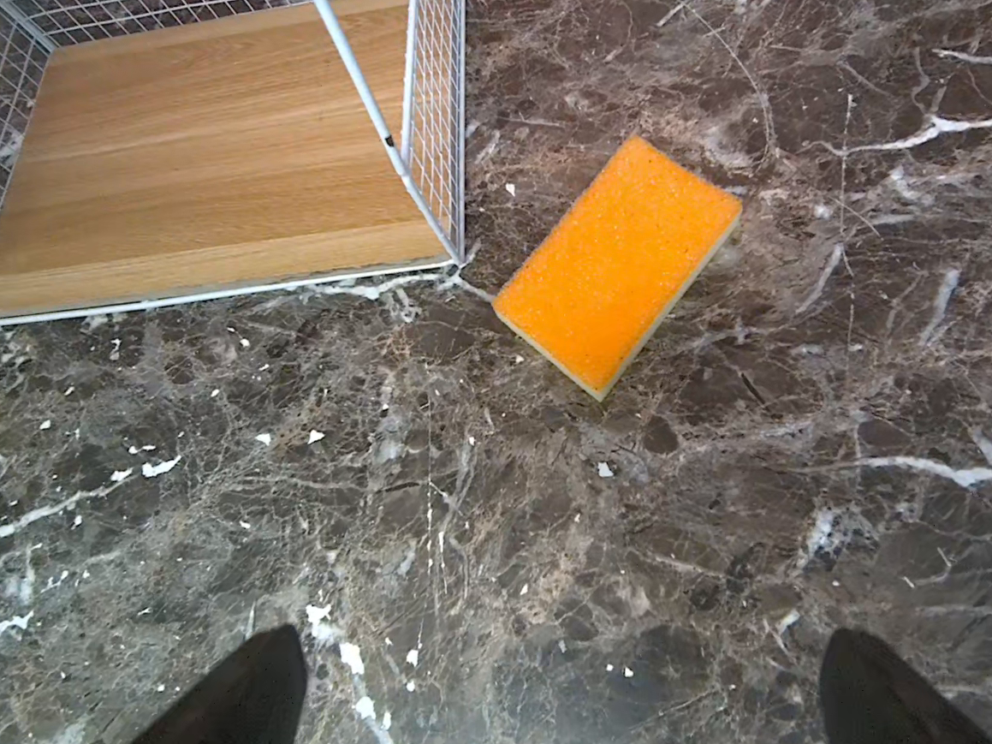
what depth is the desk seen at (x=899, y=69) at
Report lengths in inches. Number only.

12.7

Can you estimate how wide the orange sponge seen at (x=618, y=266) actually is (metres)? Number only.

0.071

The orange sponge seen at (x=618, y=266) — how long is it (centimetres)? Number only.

11.5

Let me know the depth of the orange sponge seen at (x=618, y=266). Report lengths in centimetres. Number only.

28.4

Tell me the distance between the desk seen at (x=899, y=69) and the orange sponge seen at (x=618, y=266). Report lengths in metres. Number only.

0.199

